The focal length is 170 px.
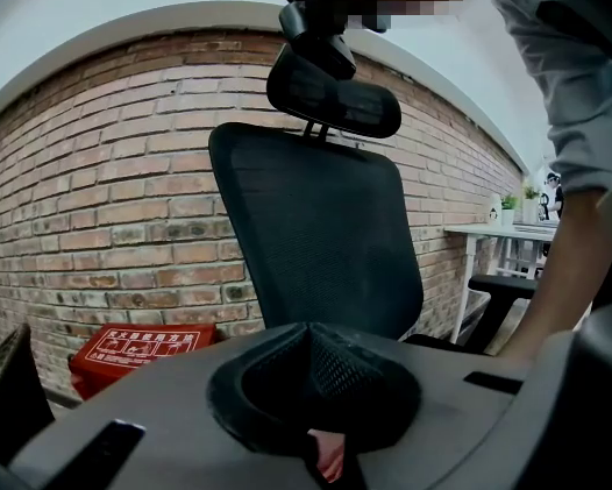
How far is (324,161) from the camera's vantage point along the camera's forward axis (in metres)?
0.38

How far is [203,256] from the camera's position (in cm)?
40.7

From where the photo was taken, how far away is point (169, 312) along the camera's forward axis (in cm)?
38.8

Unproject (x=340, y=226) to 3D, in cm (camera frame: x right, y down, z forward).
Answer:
(7.2, -3.9, 36.3)

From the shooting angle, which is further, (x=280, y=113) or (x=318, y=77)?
(x=280, y=113)

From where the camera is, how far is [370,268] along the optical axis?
376 mm

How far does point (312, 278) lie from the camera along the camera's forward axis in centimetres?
31.0

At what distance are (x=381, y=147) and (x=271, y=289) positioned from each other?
24.01 inches

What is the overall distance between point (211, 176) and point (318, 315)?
1.339ft

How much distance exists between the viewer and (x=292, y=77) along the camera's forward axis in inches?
10.09

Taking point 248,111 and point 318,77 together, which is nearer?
point 318,77

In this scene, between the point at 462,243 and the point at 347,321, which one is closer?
the point at 347,321

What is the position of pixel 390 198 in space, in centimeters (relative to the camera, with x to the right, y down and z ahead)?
(23.7, -13.0, 45.4)

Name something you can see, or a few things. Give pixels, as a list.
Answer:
- pink scrap (329, 455)

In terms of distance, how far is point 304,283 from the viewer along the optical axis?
0.30 meters

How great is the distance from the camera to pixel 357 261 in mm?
364

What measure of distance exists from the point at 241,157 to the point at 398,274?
1.436 feet

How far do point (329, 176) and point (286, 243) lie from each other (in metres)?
0.19
